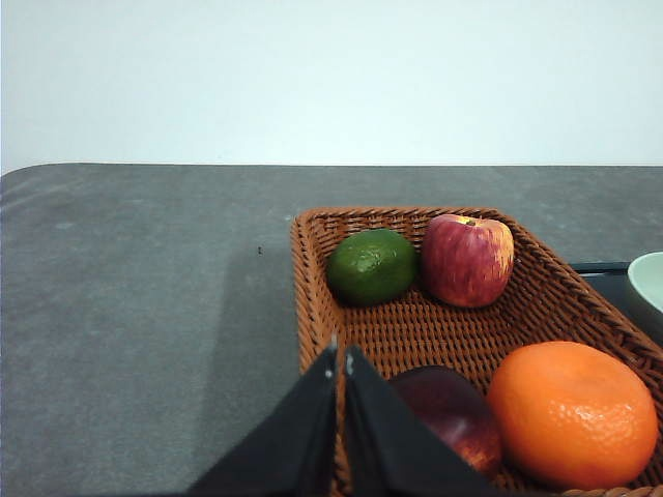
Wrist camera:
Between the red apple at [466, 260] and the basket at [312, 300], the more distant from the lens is the red apple.
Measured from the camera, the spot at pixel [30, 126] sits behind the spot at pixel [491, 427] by 0.451 m.
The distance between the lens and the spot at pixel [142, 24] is 0.620 m.
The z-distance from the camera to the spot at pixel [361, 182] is 0.682 m.
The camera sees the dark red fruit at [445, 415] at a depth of 0.204 m.
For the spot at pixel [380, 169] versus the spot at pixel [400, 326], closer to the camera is the spot at pixel [400, 326].
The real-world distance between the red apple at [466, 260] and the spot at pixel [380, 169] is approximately 0.423 m.
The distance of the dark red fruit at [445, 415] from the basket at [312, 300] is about 0.109 m.
